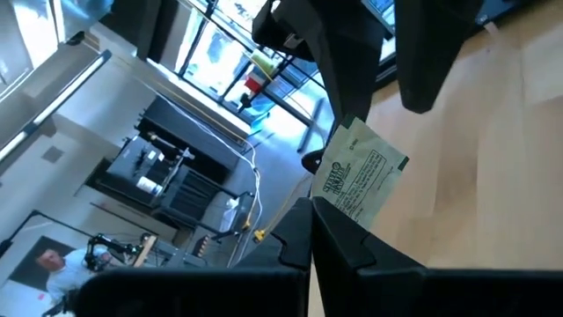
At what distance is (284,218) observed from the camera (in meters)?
0.08

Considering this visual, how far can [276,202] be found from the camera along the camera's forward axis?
2.73m

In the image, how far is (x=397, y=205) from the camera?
0.39 metres

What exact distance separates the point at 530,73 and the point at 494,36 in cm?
11.3

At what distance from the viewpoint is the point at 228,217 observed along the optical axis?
324.3 centimetres

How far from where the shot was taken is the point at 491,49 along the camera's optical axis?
1.314 ft

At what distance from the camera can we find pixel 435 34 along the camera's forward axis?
100mm

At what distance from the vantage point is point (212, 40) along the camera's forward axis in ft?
11.85

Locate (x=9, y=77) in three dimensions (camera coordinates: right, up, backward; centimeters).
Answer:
(-301.0, 92.2, -308.9)

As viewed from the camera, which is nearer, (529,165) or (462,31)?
(462,31)

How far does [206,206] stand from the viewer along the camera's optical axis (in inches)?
132.00

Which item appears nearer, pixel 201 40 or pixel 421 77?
pixel 421 77

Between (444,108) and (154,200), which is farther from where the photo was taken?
(154,200)

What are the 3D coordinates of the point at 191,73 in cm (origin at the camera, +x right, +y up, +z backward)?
(-133.3, 126.3, -408.3)

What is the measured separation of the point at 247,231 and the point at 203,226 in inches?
21.30

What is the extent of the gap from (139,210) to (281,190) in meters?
2.41

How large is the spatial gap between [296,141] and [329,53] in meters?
3.05

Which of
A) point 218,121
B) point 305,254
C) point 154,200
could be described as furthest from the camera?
point 218,121

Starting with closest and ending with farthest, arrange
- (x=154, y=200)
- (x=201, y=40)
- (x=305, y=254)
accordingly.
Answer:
(x=305, y=254) → (x=154, y=200) → (x=201, y=40)

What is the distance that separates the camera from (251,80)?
2.31m

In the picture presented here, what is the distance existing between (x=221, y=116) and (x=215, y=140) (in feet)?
1.27

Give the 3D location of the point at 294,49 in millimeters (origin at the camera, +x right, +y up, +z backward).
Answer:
(8, 82, -209)

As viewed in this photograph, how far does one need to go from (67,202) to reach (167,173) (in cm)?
180.4
